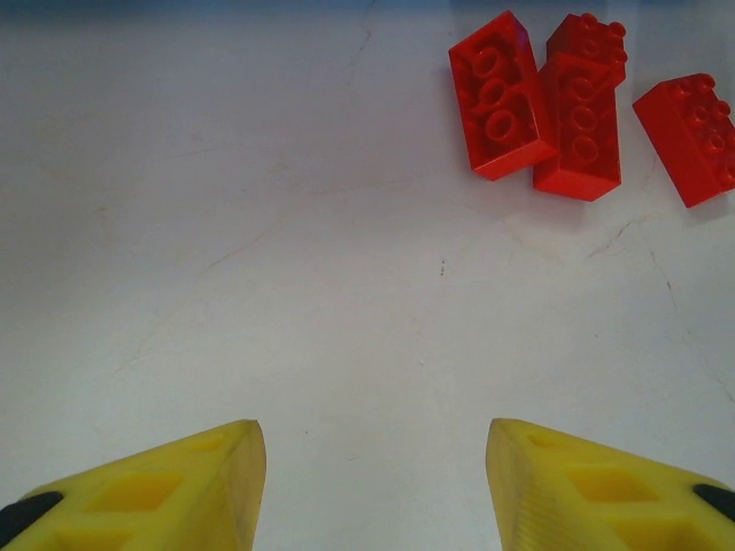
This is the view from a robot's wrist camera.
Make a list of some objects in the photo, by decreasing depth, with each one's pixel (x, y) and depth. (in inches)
red toy brick: [691, 131]; 8.7 in
red toy brick: [582, 36]; 8.6 in
red toy brick: [580, 93]; 8.2 in
red toy brick: [507, 126]; 7.6 in

